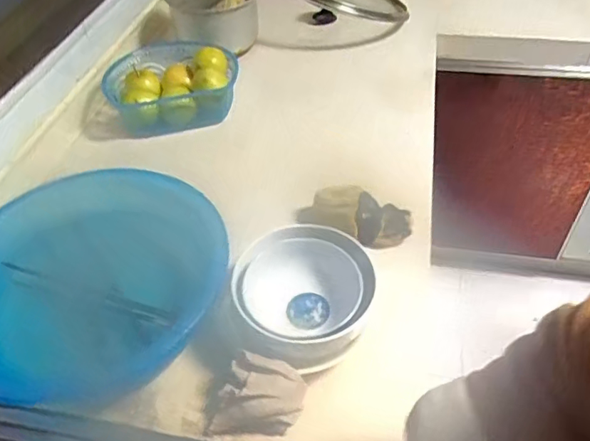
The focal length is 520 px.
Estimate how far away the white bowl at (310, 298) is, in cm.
56.6
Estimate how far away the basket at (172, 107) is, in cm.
91.0
